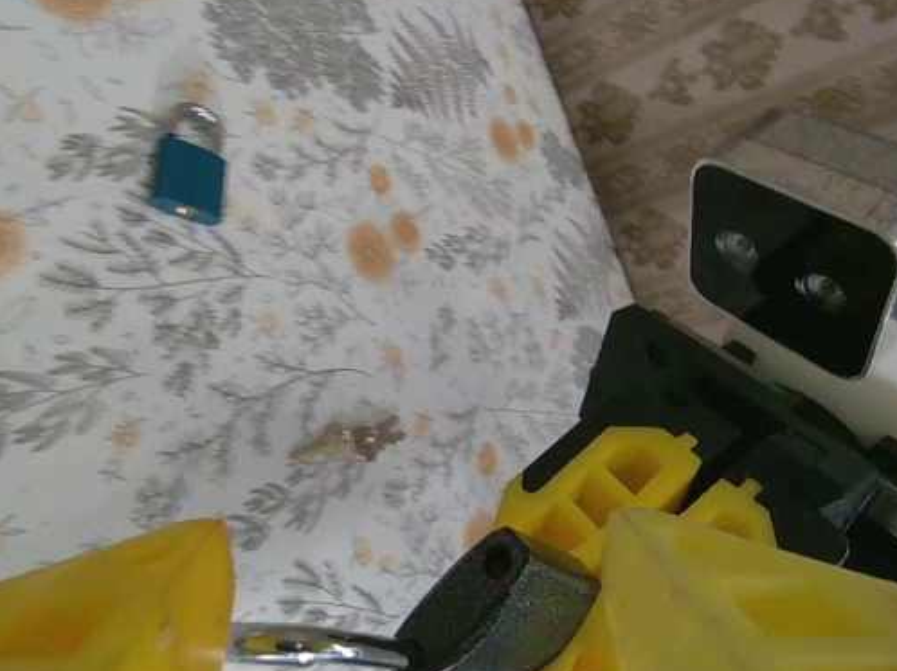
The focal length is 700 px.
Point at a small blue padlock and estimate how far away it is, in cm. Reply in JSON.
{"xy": [190, 169], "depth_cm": 34.4}
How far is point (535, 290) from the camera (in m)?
0.58
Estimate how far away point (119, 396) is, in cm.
30.5
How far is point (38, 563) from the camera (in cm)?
26.5
